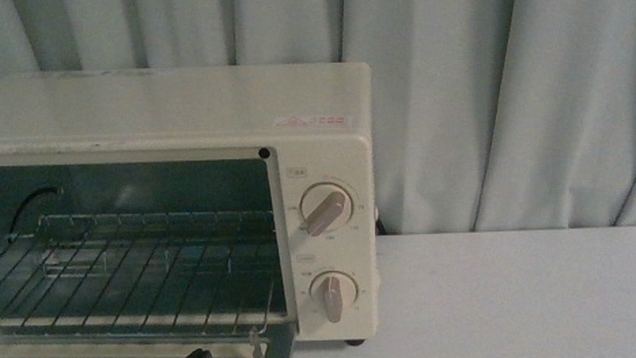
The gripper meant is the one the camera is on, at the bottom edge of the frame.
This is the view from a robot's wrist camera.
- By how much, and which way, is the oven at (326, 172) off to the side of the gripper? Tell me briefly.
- Roughly 3.5 cm left for the oven at (326, 172).
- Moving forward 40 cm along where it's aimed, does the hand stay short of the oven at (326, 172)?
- No.
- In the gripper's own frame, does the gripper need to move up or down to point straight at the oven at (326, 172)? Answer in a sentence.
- Shift down.
